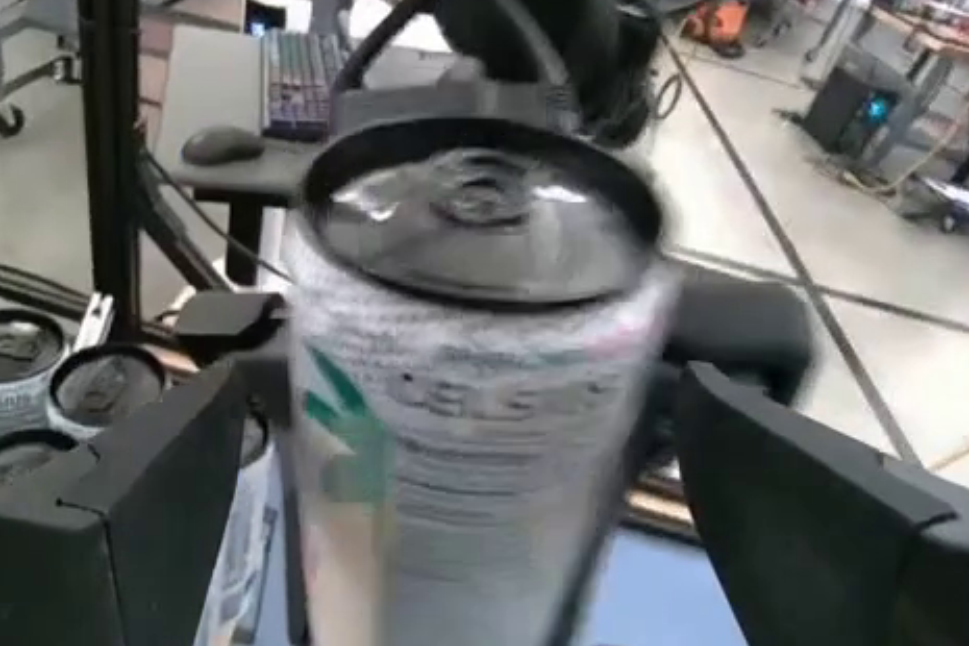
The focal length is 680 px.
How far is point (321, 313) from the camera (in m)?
0.090
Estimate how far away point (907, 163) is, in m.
4.586
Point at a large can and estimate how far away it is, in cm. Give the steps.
Pixel: (107, 382)
Edge pixels: (48, 415), (153, 355)
Size in the image = √((153 − 48)² + (415 − 355)²) = 121 px
Actual size ≈ 5.5 cm
Distance from the camera = focal length × actual size ÷ size in the image = 680 × 5.5 ÷ 121 = 30.9 cm
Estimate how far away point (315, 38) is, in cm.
138.1
